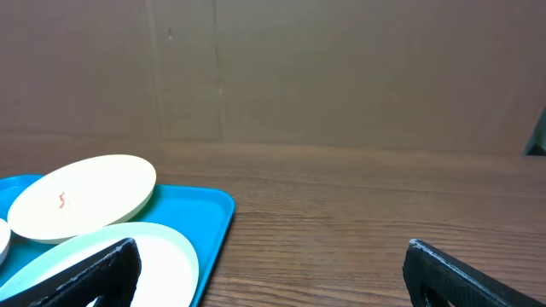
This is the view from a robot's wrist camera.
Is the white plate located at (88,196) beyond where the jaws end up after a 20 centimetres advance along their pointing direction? Yes.
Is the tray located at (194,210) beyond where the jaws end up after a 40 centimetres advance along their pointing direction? No.
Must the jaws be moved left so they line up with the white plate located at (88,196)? Yes.
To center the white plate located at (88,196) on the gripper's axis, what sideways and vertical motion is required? 28.2 centimetres left / 16.6 centimetres down.
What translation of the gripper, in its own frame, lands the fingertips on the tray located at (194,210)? 11.4 centimetres left / 17.4 centimetres down / 26.1 centimetres forward.
